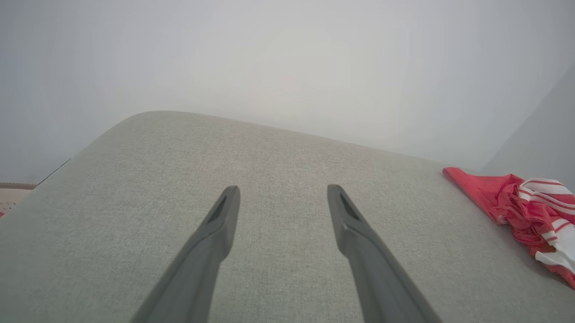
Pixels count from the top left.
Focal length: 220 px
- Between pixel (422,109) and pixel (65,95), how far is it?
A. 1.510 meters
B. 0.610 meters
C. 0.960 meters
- C
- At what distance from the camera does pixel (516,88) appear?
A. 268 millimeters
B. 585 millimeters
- B
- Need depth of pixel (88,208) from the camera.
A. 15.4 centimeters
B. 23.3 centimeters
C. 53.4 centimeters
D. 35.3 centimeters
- B
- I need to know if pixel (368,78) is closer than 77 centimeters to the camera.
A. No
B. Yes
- B
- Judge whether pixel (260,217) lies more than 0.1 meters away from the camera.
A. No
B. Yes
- B
